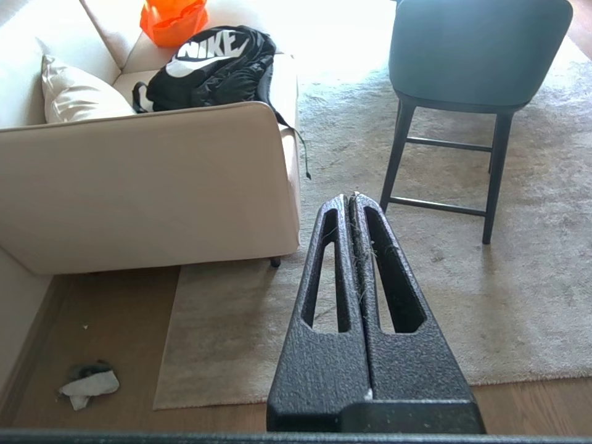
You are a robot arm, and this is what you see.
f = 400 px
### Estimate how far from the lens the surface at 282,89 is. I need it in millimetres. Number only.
1316

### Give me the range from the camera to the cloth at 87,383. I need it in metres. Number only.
1.135

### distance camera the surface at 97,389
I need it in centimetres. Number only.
114.0

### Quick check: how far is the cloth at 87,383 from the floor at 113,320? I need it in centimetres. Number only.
22.9

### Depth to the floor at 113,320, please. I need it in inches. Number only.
52.1

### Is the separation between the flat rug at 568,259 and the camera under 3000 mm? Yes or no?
yes

